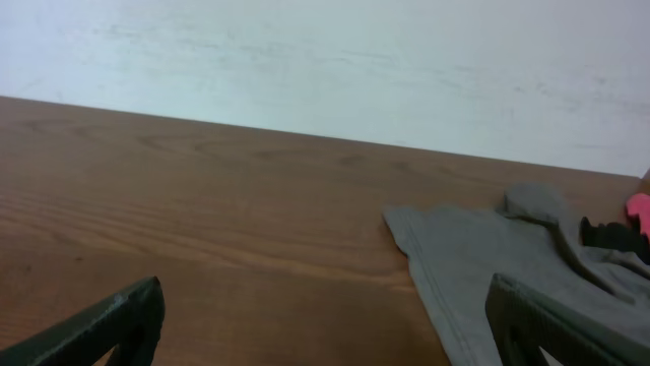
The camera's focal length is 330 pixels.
- What's the distance from my viewpoint to the point at x=146, y=289?
a: 40 mm
b: 88 mm
c: 19 mm
d: 9 mm
- b
- Please tell me the depth of the point at x=214, y=254 as seen from the camera.
a: 332 mm
b: 197 mm
c: 559 mm
d: 942 mm
- a
- Work out how far the point at x=369, y=105 is from the camera's viewpoint.
a: 268 mm
b: 571 mm
c: 126 mm
d: 59 mm
- b
- Which one is closer to the lens, the point at x=599, y=348 or the point at x=332, y=307, in this image?
a: the point at x=332, y=307
b: the point at x=599, y=348
- b
- What's the depth of the point at x=30, y=241 in this frame?
a: 168 mm
b: 321 mm
- b
